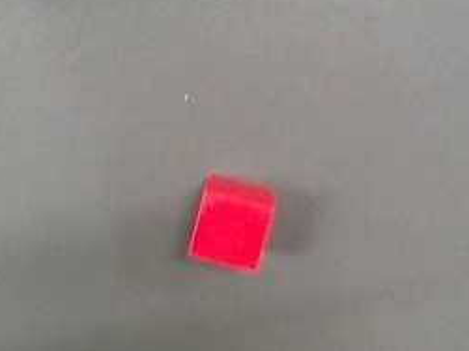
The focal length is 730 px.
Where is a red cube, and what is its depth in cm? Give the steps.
Position in the image: (236, 213)
Opposite edges: (222, 264), (244, 181)
Size in the image = √((244 - 222)² + (264 - 181)²) = 86 px
Real size ≈ 4.4 cm
Distance = focal length × real size / size in the image = 730 × 4.4 / 86 = 37.3 cm
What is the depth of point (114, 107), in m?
0.375
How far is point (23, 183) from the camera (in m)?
0.380
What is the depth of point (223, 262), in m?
0.364
